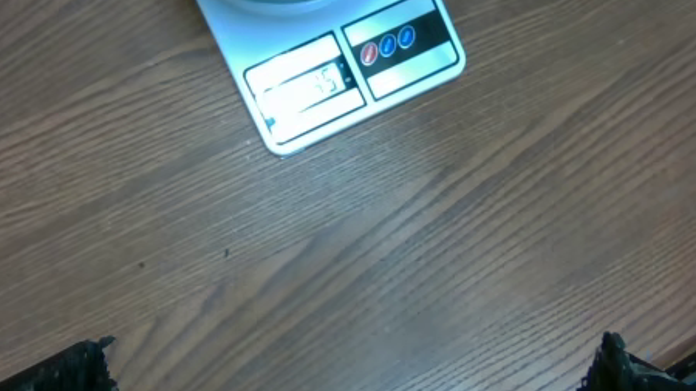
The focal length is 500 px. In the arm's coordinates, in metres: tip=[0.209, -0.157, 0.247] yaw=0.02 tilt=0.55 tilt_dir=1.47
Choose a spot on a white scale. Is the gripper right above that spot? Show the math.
White scale: at (333, 56)
Spot straight below the gripper: (326, 276)
Error right in the image ≈ 0.001 m
Error up in the image ≈ 0.149 m
Image right, in the arm's axes = (cos(yaw), sin(yaw)) = (cos(0.02), sin(0.02)) = (1.000, 0.020)
Image up, in the arm's axes = (-sin(yaw), cos(yaw)) = (-0.020, 1.000)
Move = error right × image right + error up × image up = 0.001 × (1.000, 0.020) + 0.149 × (-0.020, 1.000) = (-0.002, 0.149) m
Goal = tip + move = (0.209, -0.157) + (-0.002, 0.149) = (0.207, -0.008) m
Distance to move = √((-0.002)² + 0.149²) = 0.149 m
Lined up (within 0.02 m)? 0.149 ≥ 0.02, so no
